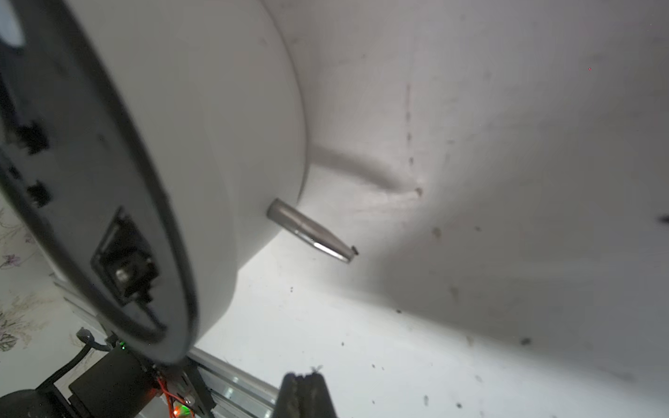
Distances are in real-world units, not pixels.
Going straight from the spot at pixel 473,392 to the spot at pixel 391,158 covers 7.8 centimeters.
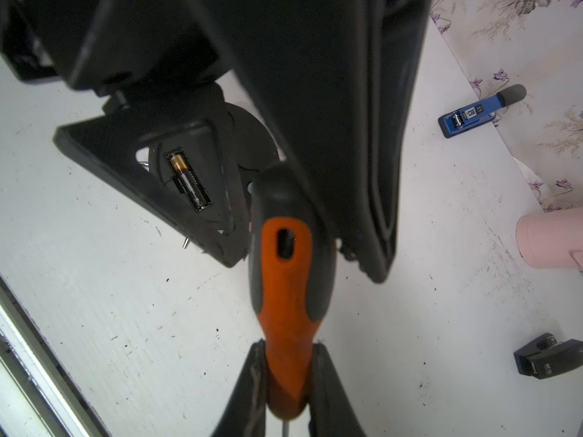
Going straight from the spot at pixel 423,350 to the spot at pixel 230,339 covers 26.0 centimeters.
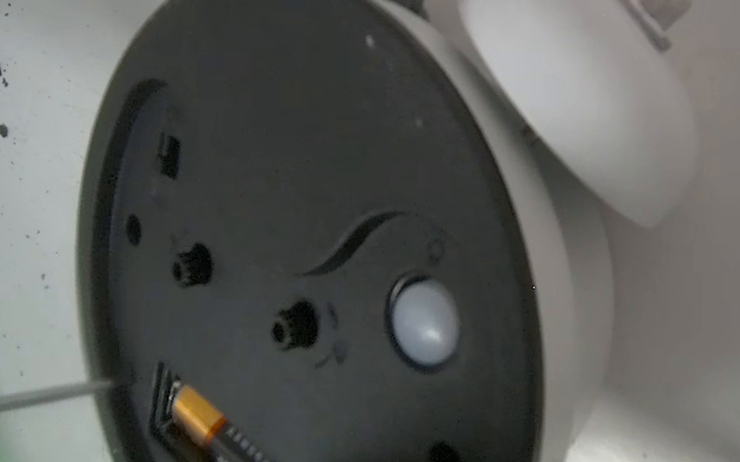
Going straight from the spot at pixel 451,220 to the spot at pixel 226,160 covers 4.9 centimeters.
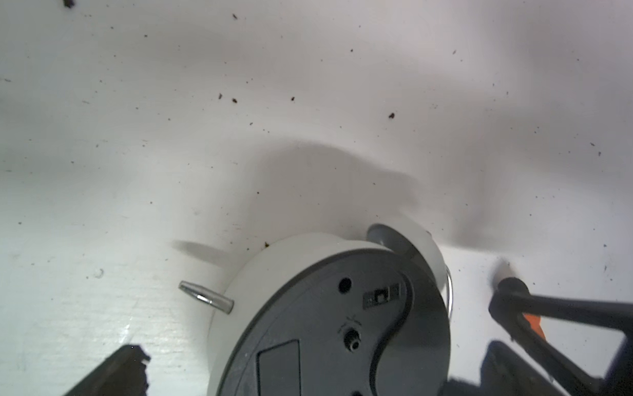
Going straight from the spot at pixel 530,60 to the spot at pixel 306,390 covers 26.3 centimeters.
